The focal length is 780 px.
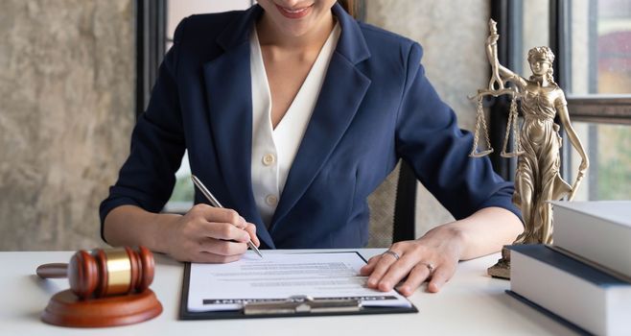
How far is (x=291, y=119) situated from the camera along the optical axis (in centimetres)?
164

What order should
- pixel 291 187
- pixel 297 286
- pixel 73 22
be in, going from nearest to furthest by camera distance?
pixel 297 286, pixel 291 187, pixel 73 22

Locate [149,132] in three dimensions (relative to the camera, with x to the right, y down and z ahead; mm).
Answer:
(-368, -77, 1727)

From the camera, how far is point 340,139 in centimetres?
161

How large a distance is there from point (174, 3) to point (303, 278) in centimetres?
254

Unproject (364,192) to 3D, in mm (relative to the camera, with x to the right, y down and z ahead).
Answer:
(110, 55, 1744)

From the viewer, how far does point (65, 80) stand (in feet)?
10.9

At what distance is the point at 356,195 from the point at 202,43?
18.9 inches

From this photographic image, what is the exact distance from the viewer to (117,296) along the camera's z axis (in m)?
0.91

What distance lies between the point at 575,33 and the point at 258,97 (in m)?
1.53

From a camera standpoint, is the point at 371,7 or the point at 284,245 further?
the point at 371,7

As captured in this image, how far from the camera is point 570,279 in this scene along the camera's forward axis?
2.98 feet

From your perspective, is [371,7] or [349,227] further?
[371,7]

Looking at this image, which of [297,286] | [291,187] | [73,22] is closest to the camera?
[297,286]

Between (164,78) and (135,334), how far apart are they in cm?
100

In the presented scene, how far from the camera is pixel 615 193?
97.7 inches

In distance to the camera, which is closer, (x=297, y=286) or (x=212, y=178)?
(x=297, y=286)

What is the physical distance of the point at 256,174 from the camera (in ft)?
5.33

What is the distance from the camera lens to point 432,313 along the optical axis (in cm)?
97

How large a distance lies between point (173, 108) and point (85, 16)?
1.78 m

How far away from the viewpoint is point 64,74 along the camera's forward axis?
332 cm

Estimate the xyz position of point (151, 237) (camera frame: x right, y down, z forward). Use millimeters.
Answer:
(-281, 119, 1336)

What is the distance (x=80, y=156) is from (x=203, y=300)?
2.55 meters
